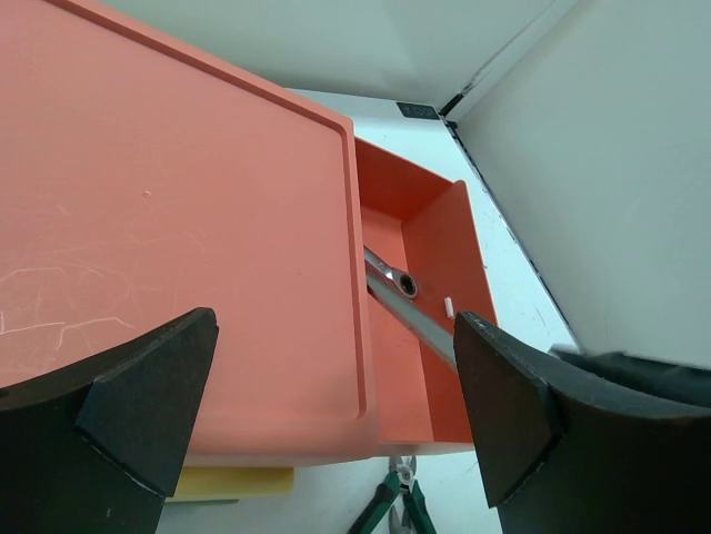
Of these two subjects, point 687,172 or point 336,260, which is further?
point 687,172

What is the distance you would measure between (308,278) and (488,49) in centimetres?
72.5

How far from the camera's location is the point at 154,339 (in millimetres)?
110

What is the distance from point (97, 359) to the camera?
0.096 m

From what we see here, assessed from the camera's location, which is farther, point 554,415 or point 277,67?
point 277,67

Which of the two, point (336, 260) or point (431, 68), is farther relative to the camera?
point (431, 68)

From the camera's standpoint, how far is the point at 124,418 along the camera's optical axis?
9.2 cm

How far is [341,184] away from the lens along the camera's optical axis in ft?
0.765

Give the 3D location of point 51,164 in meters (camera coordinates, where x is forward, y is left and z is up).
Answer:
(0.152, 0.104, 0.038)

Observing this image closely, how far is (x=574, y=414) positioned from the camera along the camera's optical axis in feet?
0.231

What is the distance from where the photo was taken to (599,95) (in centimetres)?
72.4

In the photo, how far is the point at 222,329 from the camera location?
6.43 inches

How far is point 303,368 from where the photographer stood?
0.570ft

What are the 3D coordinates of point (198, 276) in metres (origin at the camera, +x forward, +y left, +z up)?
(0.167, 0.057, -0.002)

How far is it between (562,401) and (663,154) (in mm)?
784

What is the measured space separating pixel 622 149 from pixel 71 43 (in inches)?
31.18

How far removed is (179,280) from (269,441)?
67 millimetres
